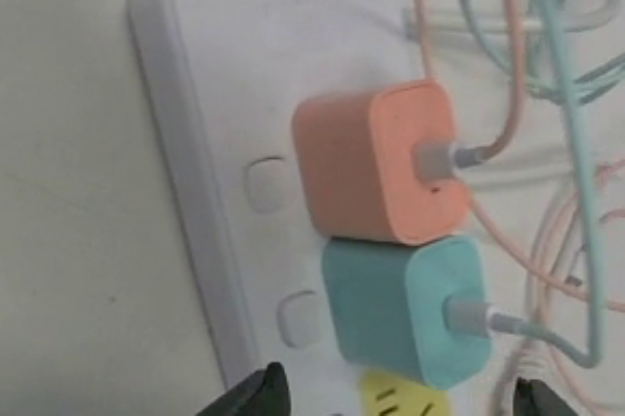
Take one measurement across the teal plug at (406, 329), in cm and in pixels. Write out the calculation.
Real size ≈ 3.9 cm
Endpoints: (405, 247), (407, 379)
Size in pixels = sqrt((407 - 405)^2 + (379 - 247)^2) = 132 px
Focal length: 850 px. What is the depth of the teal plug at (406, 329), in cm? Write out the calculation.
Depth = focal length * real size / size in pixels = 850 * 3.9 / 132 = 25.1 cm
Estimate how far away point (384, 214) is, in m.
0.22
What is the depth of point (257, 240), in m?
0.24
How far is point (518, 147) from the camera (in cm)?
36.7
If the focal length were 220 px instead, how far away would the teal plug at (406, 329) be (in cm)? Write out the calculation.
Depth = focal length * real size / size in pixels = 220 * 3.9 / 132 = 6.5 cm
